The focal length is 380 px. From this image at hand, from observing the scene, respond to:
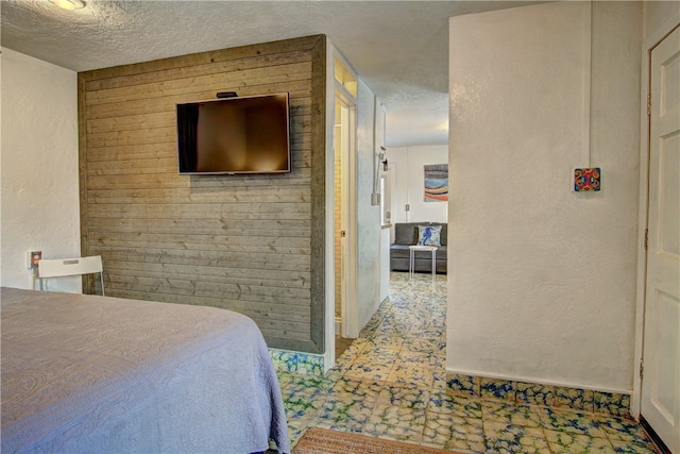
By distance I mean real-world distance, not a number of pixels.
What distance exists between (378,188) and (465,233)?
2037 millimetres

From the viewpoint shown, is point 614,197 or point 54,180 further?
point 54,180

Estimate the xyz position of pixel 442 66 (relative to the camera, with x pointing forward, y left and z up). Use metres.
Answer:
(3.14, -0.85, 1.33)

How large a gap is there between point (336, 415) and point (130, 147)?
2.63 meters

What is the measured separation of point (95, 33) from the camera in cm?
256

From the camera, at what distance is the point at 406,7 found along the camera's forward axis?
2.23 metres

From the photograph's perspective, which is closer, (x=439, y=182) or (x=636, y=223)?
(x=636, y=223)

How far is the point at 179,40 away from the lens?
2.69m

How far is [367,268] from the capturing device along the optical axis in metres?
3.85

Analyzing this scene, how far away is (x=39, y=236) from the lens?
304 centimetres

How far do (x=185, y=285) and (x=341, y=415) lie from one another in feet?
5.36

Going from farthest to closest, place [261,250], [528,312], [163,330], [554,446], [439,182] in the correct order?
[439,182] → [261,250] → [528,312] → [554,446] → [163,330]

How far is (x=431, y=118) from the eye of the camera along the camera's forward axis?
5074 millimetres

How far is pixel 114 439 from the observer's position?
984mm

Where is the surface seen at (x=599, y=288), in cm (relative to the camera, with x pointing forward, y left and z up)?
(219, -150, -35)

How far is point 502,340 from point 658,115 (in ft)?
4.84

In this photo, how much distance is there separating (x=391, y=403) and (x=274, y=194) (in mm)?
1611

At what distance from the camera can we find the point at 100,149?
10.7 ft

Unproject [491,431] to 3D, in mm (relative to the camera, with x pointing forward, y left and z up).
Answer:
(2055, -818, -1103)

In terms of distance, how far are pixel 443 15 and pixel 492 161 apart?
3.07 ft

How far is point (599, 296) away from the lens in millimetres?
2189

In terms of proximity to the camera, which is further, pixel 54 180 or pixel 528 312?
pixel 54 180

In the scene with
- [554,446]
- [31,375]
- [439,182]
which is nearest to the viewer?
[31,375]
